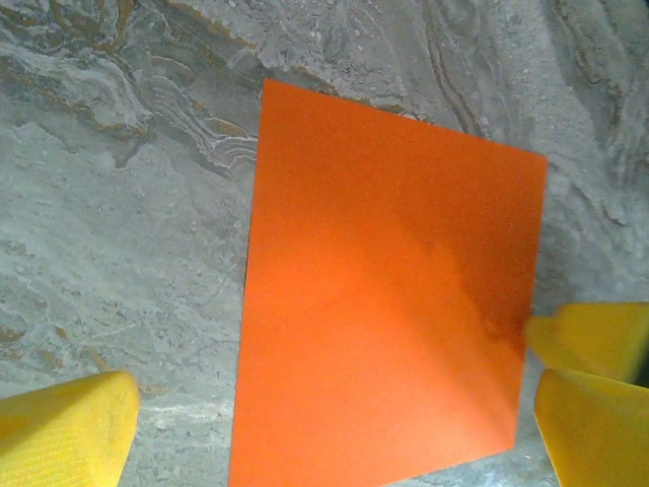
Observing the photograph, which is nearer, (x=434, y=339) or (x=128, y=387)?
(x=128, y=387)

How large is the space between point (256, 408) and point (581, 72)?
0.974 ft

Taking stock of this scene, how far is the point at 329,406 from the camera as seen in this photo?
19.6 cm

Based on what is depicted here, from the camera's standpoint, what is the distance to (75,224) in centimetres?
13.9

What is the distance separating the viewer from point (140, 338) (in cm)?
15.2

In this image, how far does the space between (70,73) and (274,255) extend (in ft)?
0.325

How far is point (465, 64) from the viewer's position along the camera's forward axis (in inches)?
8.65

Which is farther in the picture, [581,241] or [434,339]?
[581,241]

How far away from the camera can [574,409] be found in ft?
0.262

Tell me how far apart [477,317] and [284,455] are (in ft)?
0.444

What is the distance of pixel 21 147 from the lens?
13.0cm

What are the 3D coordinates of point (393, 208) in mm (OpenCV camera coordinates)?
(33, -18, 204)

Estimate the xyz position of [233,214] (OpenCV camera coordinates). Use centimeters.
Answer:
(-4.0, -1.2, 16.5)

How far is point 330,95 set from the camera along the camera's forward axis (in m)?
0.182

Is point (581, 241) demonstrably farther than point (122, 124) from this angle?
Yes

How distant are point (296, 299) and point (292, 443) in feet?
0.228

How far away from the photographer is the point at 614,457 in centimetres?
6.9

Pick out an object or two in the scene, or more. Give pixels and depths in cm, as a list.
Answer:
- sheet (390, 294): 20.8 cm
